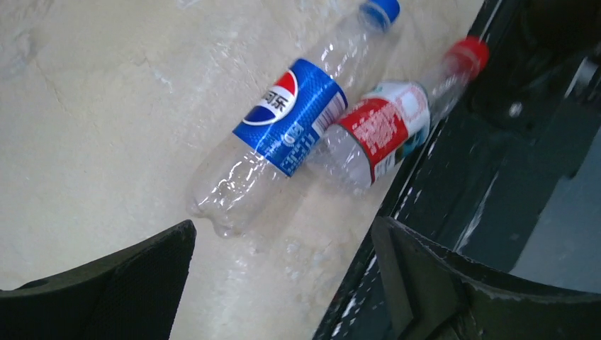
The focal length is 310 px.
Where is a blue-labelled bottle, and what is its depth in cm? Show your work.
Pixel: (243, 173)
Opposite edges: (271, 87), (323, 133)
Size in pixels = sqrt((323 - 271)**2 + (133 - 87)**2) = 69 px
True size ~ 5.2 cm
Depth = focal length * true size / size in pixels = 310 * 5.2 / 69 = 23.4 cm
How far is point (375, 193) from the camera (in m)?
0.28
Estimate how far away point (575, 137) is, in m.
0.27
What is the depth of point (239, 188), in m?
0.22
